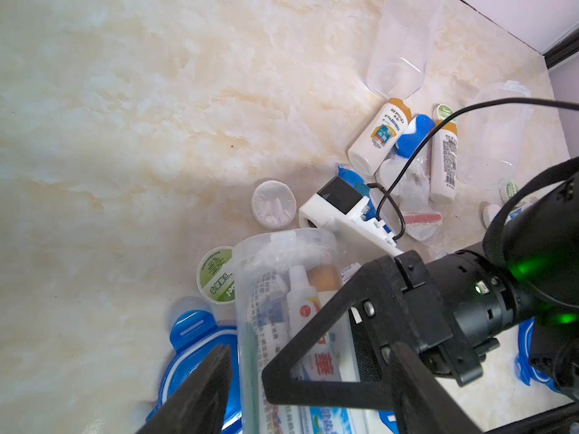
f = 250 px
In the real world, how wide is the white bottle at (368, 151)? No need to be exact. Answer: 0.04 m.
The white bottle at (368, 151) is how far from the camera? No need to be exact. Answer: 0.30 m.
